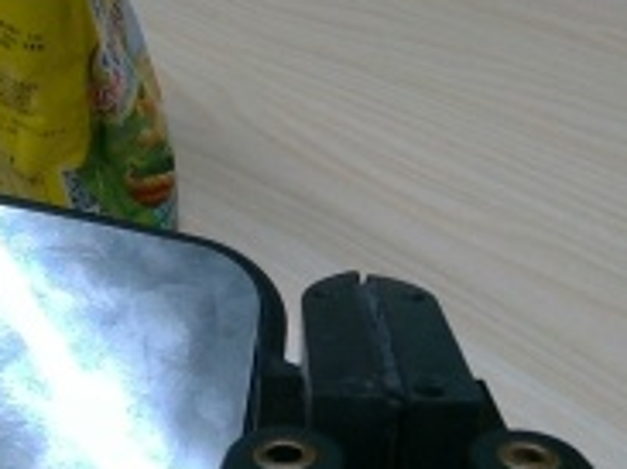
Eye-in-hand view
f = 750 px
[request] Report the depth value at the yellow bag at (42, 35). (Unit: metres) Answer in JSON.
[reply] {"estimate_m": 0.194}
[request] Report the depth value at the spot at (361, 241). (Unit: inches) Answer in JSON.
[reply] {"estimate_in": 10.8}
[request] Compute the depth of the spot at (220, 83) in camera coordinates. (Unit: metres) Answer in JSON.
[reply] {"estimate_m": 0.360}
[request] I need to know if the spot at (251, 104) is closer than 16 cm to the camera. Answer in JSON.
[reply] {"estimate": false}
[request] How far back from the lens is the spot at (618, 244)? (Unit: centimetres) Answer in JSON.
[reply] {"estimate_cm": 27.1}
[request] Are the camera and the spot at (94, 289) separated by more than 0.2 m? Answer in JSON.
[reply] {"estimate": false}
